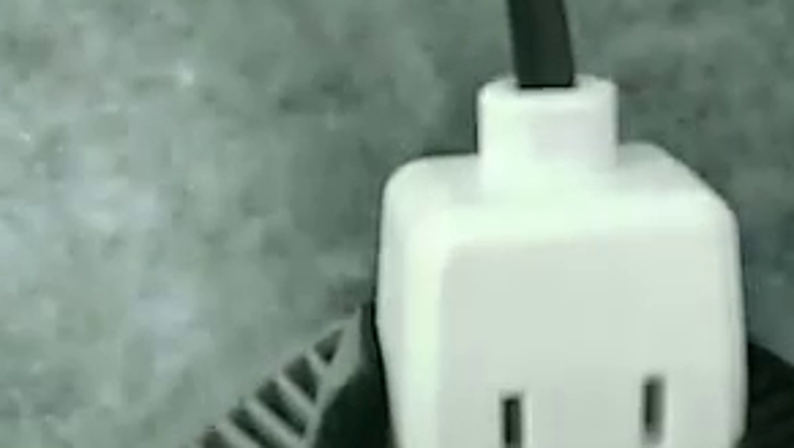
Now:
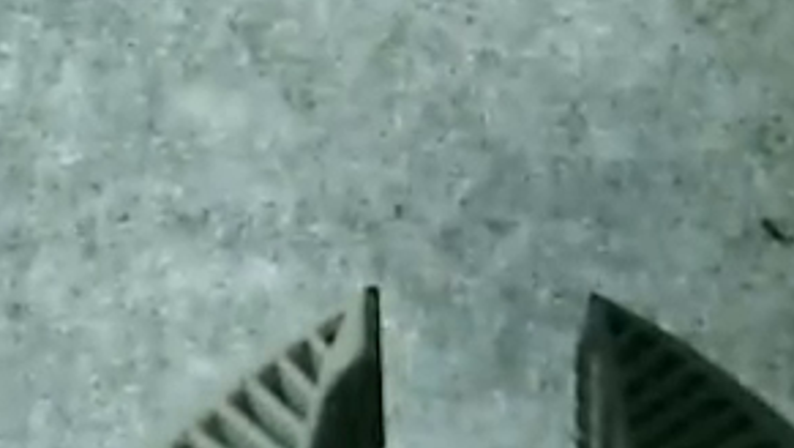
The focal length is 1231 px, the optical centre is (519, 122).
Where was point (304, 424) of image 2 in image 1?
on the gripper
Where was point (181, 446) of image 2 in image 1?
on the gripper
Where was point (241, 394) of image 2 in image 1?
on the gripper
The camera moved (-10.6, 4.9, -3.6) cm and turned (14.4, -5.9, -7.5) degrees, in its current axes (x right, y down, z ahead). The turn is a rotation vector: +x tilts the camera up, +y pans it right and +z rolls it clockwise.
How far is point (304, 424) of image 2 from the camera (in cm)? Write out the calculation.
Same point in image 1: it moves with the camera, so can't triangulate
Estimated depth ≈ 10.5 cm
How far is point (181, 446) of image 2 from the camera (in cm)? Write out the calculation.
Same point in image 1: it moves with the camera, so can't triangulate
Estimated depth ≈ 10.3 cm
